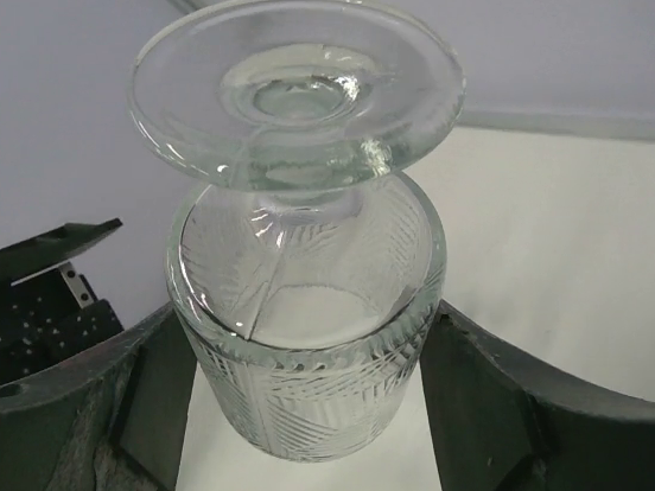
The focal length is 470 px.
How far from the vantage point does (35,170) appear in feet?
2.57

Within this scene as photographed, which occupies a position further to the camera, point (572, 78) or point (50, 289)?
point (572, 78)

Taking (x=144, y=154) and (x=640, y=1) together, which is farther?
(x=144, y=154)

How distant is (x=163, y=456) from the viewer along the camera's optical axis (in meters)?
0.10

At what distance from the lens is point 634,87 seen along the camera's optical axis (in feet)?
1.52

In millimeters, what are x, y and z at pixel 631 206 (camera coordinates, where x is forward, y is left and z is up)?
(445, -293, 37)

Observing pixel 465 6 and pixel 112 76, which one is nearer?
pixel 465 6

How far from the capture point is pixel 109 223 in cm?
29.6

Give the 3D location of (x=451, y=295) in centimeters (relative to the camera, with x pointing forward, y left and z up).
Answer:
(53.6, -14.2, -5.8)

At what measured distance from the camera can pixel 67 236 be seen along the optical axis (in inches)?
11.69

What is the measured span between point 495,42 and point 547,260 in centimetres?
24.9

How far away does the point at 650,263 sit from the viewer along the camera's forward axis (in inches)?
16.26

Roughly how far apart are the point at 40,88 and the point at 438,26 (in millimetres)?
643

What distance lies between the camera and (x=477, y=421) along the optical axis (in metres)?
0.09

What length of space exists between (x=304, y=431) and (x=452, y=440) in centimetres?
4.0

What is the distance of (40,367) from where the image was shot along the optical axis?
316 mm

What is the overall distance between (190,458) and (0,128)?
0.61 m
